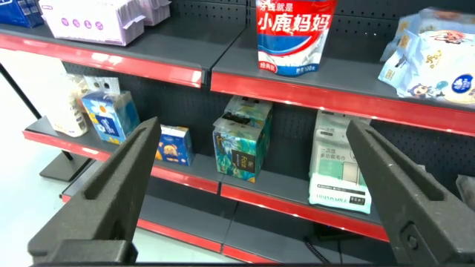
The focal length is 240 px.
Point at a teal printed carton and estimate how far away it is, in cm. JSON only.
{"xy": [111, 110], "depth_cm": 75.0}
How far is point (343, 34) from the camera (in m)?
0.647
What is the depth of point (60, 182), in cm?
120.4
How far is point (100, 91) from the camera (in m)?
0.777
